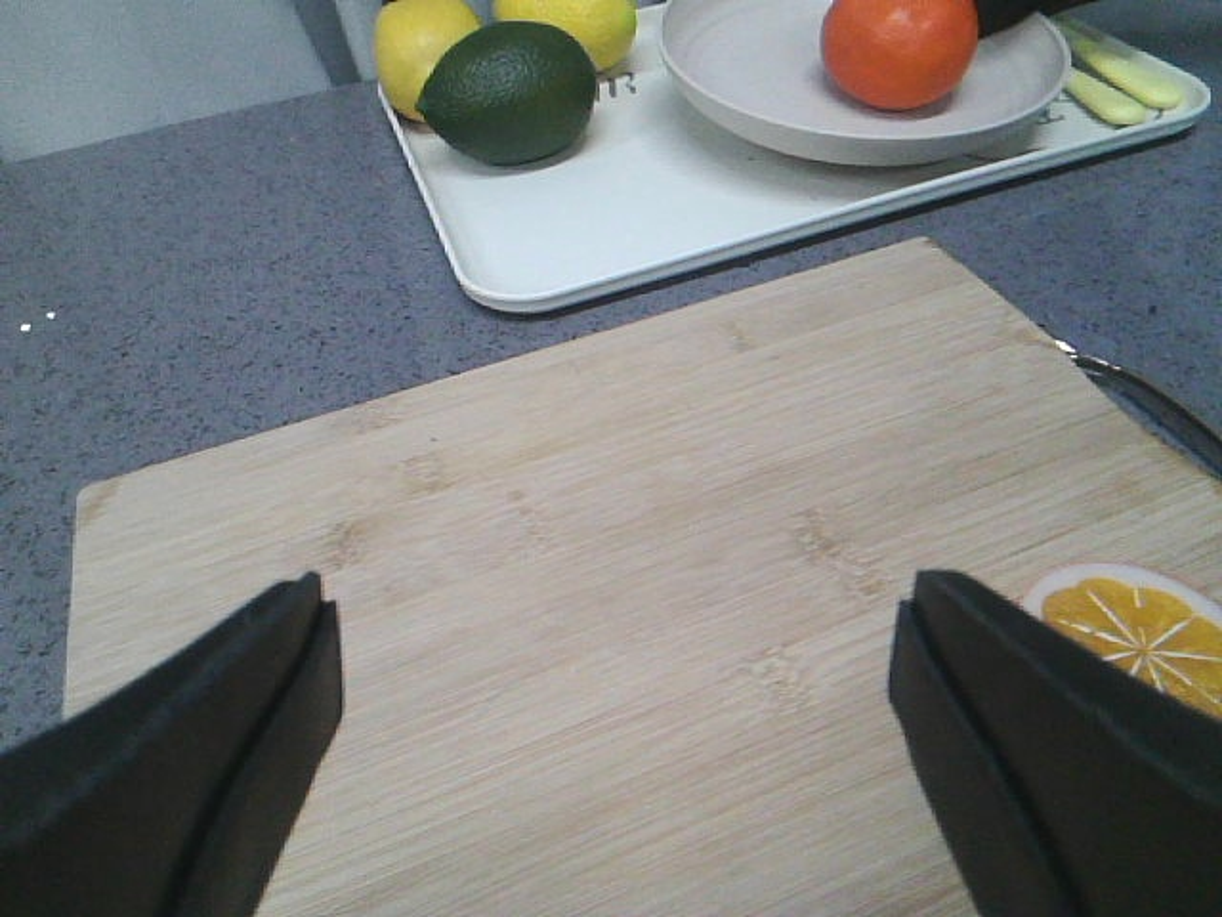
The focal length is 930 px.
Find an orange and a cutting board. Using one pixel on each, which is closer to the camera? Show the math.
Orange: at (898, 56), depth ~ 43.1 cm
Cutting board: at (617, 558), depth ~ 27.9 cm
Compare the depths: 27.9 < 43.1
Answer: cutting board
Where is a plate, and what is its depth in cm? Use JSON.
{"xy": [739, 58], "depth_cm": 52.2}
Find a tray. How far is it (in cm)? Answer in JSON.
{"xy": [659, 195], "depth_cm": 45.0}
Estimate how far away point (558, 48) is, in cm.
44.9
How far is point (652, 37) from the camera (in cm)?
58.9
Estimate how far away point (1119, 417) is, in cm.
30.5
